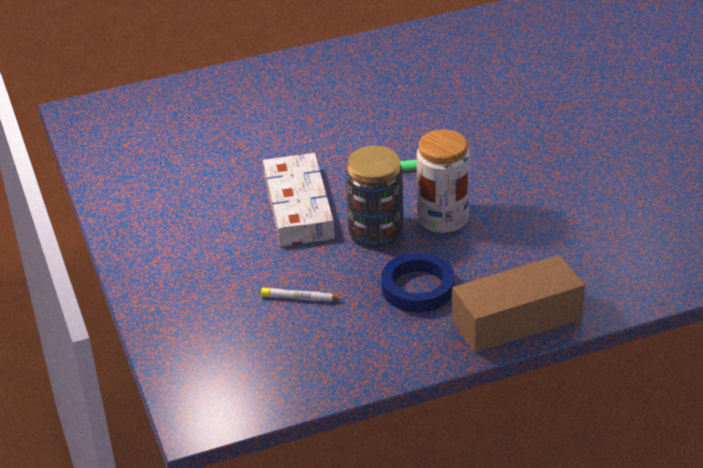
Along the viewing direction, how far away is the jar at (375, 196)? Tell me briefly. The camera is 2.18m from the jar at (375, 196).
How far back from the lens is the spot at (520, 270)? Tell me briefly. I'd say 2.09m.
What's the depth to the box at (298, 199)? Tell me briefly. Roughly 2.28m from the viewpoint.
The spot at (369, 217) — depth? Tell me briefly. Around 2.20m.
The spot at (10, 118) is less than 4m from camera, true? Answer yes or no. Yes
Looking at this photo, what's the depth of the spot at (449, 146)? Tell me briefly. 2.19m from the camera.
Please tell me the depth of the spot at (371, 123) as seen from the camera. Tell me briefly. Depth: 2.50m.
